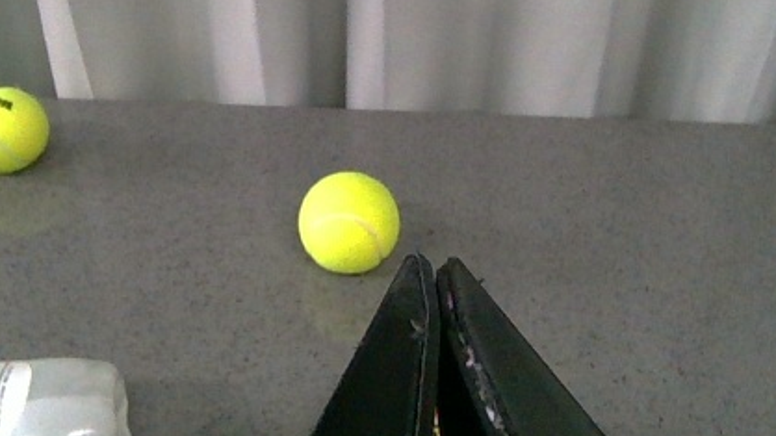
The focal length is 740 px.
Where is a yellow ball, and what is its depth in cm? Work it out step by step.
Location: (2, 125)
Edges: (1, 88), (1, 173)
Size in the image = 173 - 88 = 85 px
Actual size ≈ 6.8 cm
Depth = focal length × actual size / size in the image = 740 × 6.8 / 85 = 59.2 cm
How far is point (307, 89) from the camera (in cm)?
72.1
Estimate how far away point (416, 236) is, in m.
0.54
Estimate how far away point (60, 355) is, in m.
0.44
